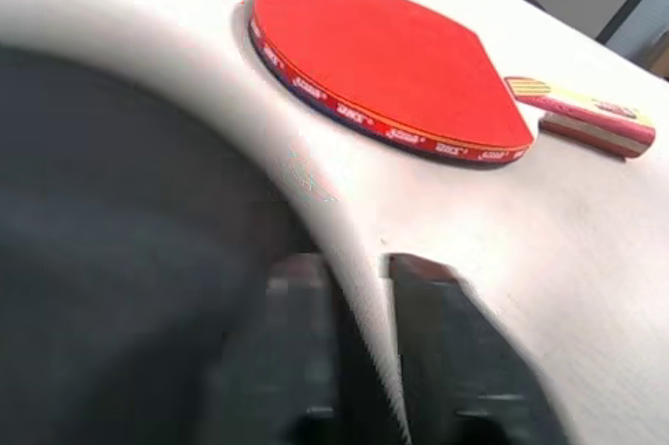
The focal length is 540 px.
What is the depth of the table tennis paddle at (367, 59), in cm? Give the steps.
Real size ≈ 17.3 cm
Endpoints: (249, 15), (522, 117)
Apparent size = √((522 - 249)² + (117 - 15)²) = 291 px
Depth = focal length × real size / apparent size = 540 × 17.3 / 291 = 32.1 cm
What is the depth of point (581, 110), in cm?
35.4
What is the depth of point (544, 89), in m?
0.364
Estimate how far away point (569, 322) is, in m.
0.229
